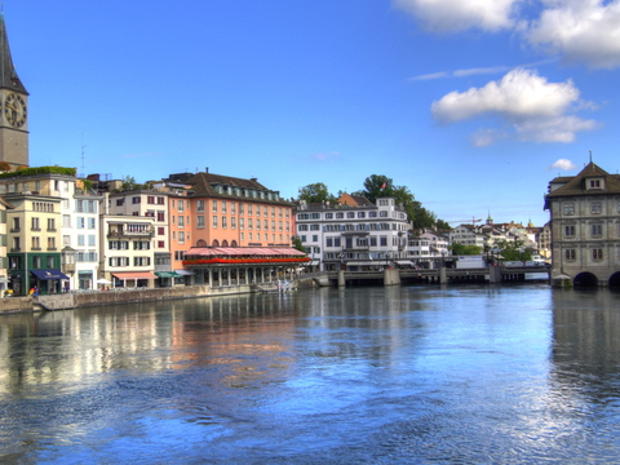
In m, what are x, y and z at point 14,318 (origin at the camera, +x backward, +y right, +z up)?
(-57.66, -23.57, -6.88)

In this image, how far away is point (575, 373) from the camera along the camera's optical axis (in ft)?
102

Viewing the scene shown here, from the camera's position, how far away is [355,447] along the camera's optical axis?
19.8 meters

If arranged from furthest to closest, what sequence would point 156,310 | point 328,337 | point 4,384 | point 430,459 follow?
point 156,310
point 328,337
point 4,384
point 430,459

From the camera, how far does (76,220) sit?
75.4 m

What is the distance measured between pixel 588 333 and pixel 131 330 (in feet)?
94.4

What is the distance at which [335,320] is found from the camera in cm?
5671

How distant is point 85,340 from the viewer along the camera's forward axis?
43192 mm

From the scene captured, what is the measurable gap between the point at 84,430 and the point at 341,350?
19.0 m

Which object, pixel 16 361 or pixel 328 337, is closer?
pixel 16 361

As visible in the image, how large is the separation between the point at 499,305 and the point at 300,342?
3382cm

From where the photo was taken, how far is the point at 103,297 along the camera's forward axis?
71.1 metres

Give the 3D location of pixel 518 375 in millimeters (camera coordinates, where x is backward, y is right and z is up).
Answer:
(-30807, 8399, -5785)

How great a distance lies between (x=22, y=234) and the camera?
68.0 meters

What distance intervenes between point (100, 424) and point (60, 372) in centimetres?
1010

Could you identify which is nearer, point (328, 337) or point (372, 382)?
point (372, 382)

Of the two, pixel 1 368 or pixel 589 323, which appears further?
pixel 589 323

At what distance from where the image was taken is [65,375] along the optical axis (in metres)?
30.7

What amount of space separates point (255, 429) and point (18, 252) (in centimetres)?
5316

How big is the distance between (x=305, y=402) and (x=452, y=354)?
13639mm

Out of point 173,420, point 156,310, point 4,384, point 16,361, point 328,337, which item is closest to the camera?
point 173,420

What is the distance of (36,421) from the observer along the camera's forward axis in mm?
22301

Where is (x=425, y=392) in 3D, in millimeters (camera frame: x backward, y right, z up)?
(-27156, 4137, -5755)
